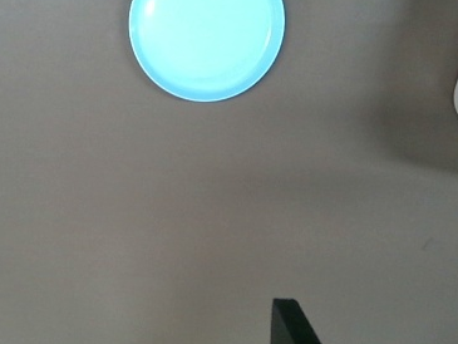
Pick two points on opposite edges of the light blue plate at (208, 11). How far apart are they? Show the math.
True size ≈ 18.5 cm
Opposite edges: (129, 22), (284, 22)
Size in pixels = 284 − 129 = 155 px
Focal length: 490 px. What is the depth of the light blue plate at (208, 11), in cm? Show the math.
Depth = focal length × true size / size in pixels = 490 × 18.5 / 155 = 58.5 cm
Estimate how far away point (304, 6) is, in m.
0.590
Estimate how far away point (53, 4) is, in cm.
60.5
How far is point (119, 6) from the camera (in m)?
0.602
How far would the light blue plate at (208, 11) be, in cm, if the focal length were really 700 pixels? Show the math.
Depth = focal length × true size / size in pixels = 700 × 18.5 / 155 = 83.5 cm
